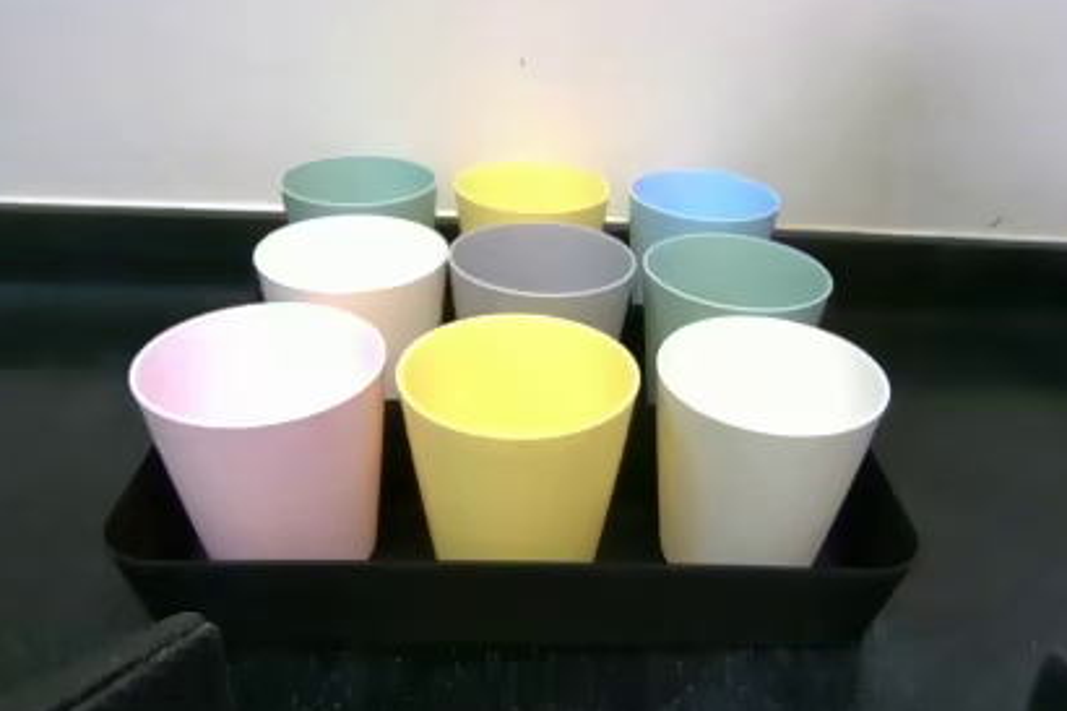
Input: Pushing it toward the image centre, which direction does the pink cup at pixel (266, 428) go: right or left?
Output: right
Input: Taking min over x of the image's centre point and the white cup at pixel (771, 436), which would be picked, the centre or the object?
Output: the centre
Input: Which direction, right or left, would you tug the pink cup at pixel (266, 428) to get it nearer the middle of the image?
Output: right
